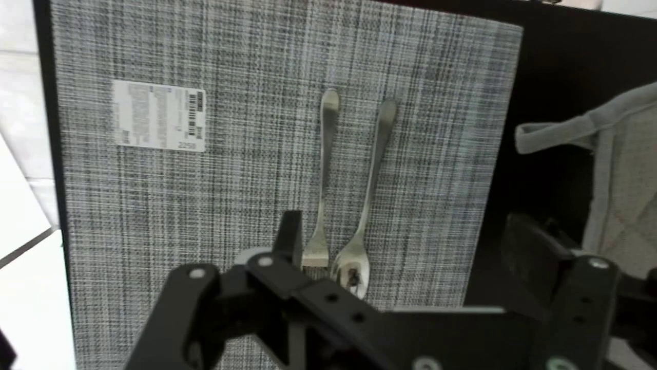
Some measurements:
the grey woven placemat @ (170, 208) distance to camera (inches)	11.3
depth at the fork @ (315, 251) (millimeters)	309
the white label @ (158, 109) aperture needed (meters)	0.061
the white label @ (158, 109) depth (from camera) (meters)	0.266
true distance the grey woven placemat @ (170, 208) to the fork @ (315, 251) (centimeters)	11.8
